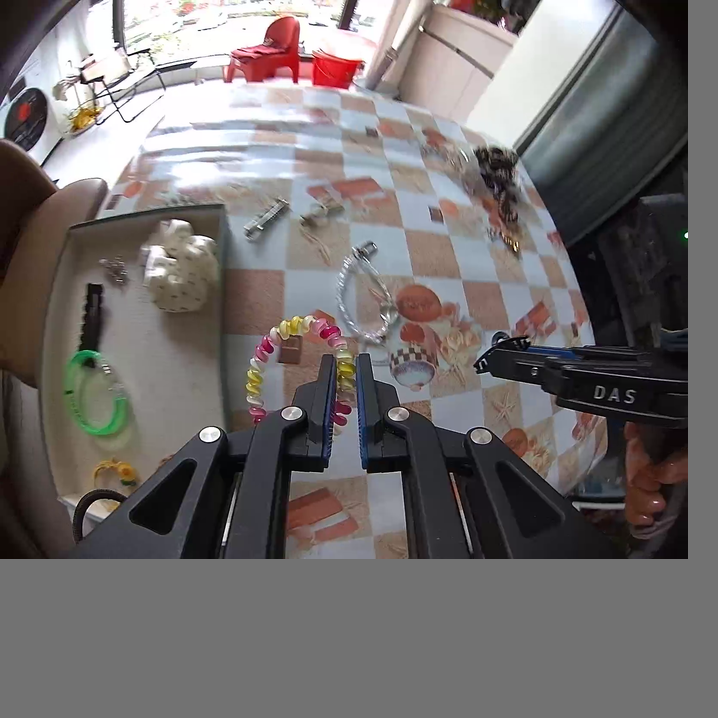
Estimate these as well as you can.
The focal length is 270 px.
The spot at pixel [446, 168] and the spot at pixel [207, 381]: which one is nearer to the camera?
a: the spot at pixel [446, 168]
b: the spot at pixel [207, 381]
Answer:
b: the spot at pixel [207, 381]
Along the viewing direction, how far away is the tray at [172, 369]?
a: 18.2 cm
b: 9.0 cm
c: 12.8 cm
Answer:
a: 18.2 cm
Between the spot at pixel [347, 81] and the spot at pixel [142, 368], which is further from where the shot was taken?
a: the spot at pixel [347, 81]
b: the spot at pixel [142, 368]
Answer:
a: the spot at pixel [347, 81]
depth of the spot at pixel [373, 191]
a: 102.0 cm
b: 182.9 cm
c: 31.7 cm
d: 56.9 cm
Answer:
c: 31.7 cm
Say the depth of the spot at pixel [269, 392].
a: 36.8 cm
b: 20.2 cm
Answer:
b: 20.2 cm
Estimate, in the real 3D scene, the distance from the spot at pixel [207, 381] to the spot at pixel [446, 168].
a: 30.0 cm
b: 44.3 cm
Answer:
b: 44.3 cm
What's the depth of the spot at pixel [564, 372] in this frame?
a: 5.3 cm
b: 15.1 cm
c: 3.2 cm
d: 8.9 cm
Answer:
d: 8.9 cm
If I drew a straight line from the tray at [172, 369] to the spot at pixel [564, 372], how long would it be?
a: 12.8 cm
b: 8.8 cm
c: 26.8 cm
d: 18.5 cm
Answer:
c: 26.8 cm
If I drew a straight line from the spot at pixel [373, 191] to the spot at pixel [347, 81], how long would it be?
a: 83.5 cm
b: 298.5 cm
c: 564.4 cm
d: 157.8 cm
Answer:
d: 157.8 cm
